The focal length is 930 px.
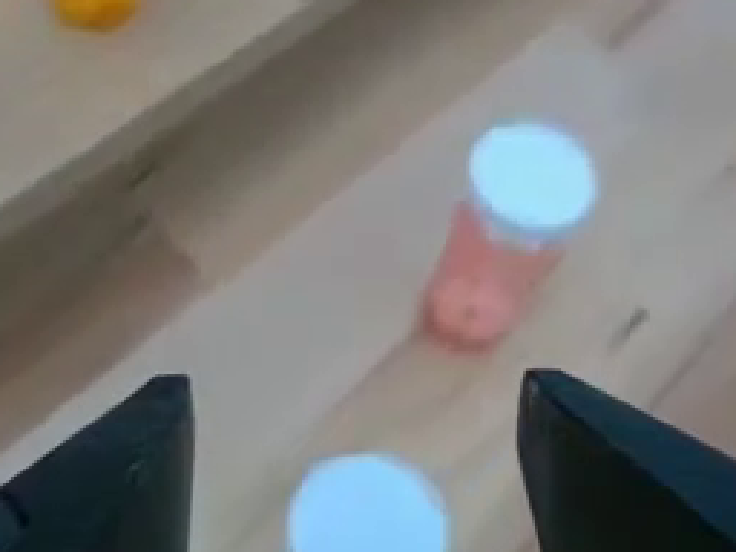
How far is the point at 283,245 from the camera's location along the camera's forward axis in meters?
0.25

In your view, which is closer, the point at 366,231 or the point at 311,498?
the point at 311,498

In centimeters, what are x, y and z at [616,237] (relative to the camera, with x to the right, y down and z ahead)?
(6.7, -1.1, 26.4)

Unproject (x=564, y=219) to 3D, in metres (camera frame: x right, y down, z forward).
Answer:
(0.038, -0.011, 0.190)

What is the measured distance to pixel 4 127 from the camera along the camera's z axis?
0.20 meters

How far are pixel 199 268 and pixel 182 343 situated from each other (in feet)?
0.07

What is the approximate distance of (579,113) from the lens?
286 mm

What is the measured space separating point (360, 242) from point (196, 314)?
0.160ft

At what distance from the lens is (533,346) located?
9.60 inches

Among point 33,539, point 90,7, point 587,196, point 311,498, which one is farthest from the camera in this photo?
point 90,7

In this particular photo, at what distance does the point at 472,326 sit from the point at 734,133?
114mm

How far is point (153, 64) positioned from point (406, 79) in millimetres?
93

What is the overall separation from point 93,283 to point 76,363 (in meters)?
0.02

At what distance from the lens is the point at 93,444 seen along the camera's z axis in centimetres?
8.3

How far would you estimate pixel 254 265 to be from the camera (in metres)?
0.24

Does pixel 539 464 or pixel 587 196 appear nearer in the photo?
pixel 539 464

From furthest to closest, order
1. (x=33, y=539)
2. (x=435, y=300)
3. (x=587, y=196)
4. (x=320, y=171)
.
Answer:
(x=320, y=171) > (x=435, y=300) > (x=587, y=196) > (x=33, y=539)

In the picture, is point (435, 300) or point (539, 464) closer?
point (539, 464)

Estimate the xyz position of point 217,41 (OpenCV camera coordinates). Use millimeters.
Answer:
(-37, -57, 222)

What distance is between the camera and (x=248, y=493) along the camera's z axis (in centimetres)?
21.4

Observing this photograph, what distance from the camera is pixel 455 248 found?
0.21 meters

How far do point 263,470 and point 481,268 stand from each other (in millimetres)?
68

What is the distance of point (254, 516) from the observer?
0.21m
